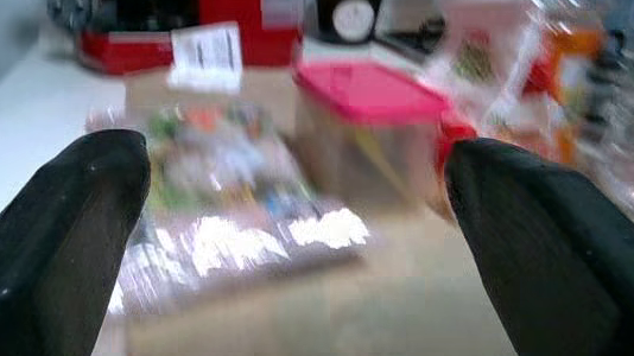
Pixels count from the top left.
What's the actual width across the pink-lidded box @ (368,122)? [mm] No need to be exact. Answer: 83
